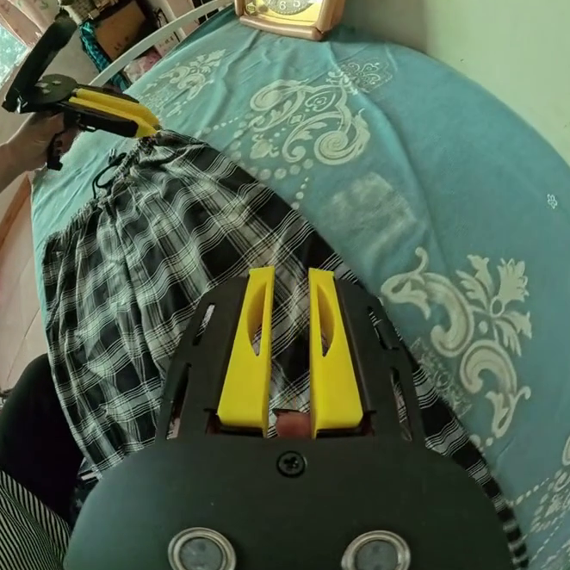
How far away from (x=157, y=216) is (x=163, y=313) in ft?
0.335

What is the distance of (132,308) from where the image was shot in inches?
8.19

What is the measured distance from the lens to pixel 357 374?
0.233ft

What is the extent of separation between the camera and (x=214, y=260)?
0.200 meters

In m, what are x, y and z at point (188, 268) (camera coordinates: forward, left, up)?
(0.211, 0.089, 0.015)

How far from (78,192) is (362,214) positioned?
1.368ft

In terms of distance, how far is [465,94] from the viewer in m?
0.186

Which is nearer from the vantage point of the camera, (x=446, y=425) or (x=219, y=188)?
(x=446, y=425)

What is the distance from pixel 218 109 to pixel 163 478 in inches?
13.59

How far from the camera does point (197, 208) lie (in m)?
0.215

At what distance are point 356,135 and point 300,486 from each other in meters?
0.257

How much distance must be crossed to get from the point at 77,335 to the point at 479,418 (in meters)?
0.413

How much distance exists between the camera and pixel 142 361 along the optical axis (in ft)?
0.628

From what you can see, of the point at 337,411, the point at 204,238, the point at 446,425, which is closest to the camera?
the point at 337,411

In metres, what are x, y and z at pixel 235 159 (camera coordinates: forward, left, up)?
(0.228, 0.052, 0.129)

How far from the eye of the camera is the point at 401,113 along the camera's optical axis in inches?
7.79

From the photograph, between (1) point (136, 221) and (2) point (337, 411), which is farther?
(1) point (136, 221)

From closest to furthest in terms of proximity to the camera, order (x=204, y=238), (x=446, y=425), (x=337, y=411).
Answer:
(x=337, y=411), (x=446, y=425), (x=204, y=238)

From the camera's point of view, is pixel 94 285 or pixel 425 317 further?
pixel 94 285

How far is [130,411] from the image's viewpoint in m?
0.190

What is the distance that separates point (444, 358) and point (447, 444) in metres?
0.072

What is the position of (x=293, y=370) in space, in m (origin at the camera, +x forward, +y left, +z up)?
(0.174, -0.006, -0.064)

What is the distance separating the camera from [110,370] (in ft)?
0.670
